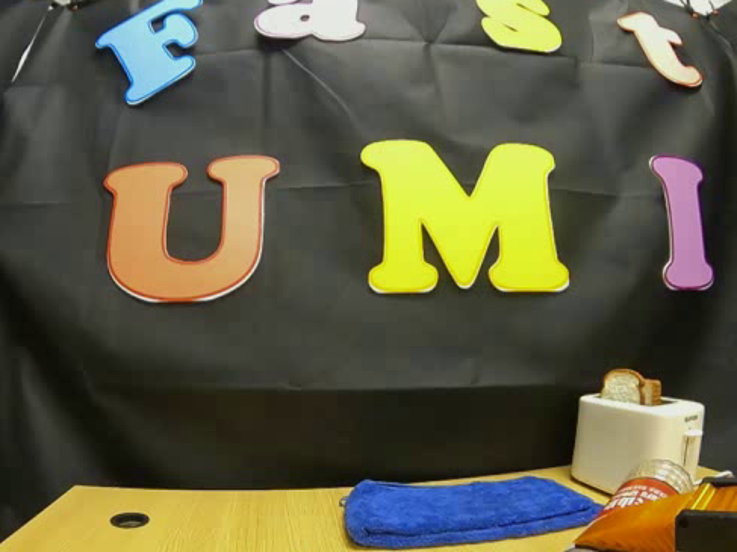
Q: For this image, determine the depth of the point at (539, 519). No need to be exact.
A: 521 mm
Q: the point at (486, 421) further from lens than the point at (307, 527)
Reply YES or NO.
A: YES
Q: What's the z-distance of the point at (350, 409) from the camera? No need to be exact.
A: 721 mm
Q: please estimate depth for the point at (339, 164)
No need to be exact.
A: 807 mm
